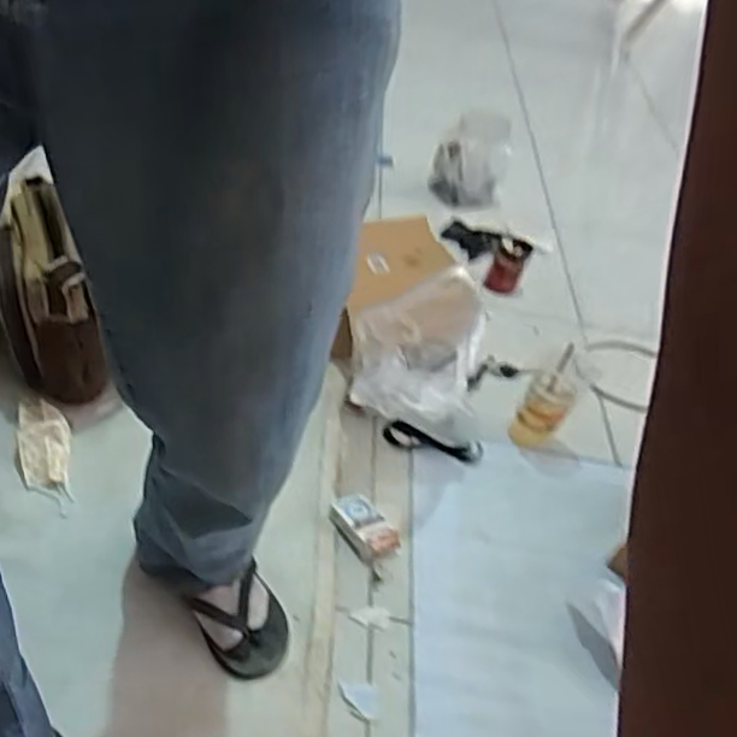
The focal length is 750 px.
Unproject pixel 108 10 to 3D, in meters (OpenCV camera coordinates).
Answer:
(-0.133, -0.173, 0.408)

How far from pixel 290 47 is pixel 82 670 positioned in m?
0.68

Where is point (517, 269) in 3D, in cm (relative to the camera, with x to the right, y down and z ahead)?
(26.1, -16.5, 169.0)

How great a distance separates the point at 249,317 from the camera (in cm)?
48.5

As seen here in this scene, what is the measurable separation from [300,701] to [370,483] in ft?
1.35

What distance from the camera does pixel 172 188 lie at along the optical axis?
1.457ft

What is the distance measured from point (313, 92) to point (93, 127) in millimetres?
116

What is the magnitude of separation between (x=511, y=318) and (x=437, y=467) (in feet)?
1.67

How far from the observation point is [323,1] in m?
0.42

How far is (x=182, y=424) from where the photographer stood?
530mm

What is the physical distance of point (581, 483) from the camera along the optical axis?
1340mm

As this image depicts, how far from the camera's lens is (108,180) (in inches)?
17.20

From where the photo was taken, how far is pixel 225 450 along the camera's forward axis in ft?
1.74

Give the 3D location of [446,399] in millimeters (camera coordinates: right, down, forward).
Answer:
(96, 54, 1132)

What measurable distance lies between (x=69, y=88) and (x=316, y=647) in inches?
28.04

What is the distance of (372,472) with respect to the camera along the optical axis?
1212 mm

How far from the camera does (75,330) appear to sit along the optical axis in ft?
3.51

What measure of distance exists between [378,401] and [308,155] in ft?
2.25
